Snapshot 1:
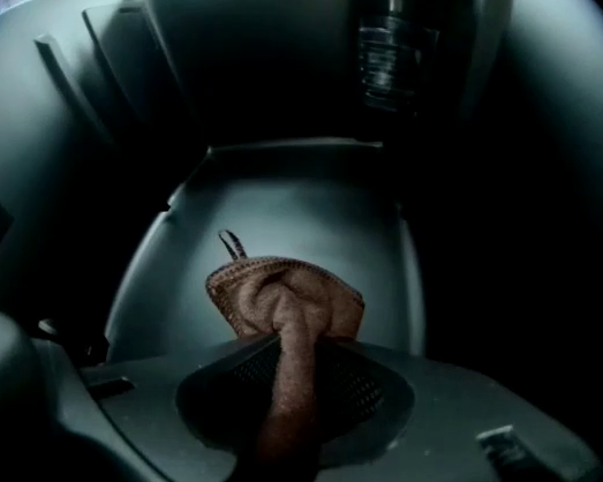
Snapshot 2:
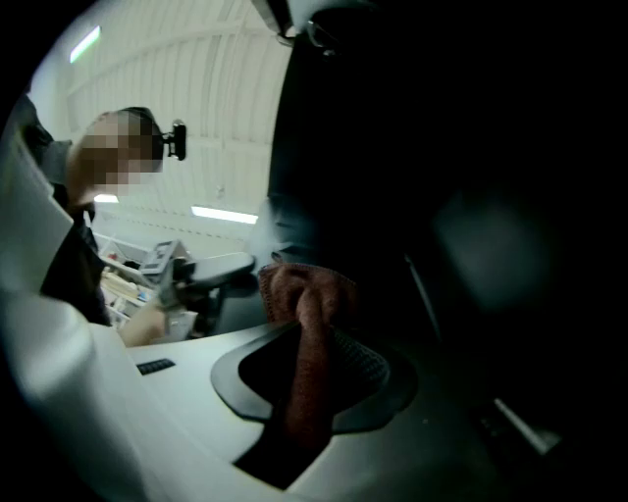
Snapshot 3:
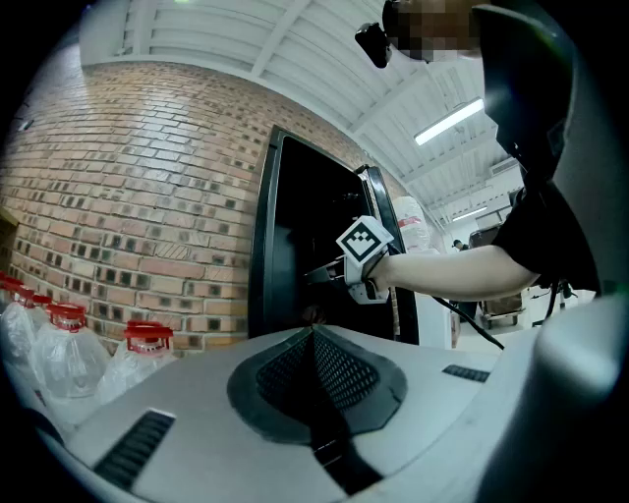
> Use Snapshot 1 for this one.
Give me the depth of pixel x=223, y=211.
The image puts pixel x=223, y=211 at a depth of 18cm.
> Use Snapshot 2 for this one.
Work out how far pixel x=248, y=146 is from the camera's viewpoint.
Judging by eye, pixel x=248, y=146 is 161cm from the camera.
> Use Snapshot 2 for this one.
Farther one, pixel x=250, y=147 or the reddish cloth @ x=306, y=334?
Between pixel x=250, y=147 and the reddish cloth @ x=306, y=334, the greater distance from the camera belongs to pixel x=250, y=147.
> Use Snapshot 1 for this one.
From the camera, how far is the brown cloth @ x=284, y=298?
The camera sees the brown cloth @ x=284, y=298 at a depth of 10cm.
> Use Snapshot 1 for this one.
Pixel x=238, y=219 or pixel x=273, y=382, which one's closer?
Of pixel x=238, y=219 and pixel x=273, y=382, the one nearer the lens is pixel x=273, y=382.
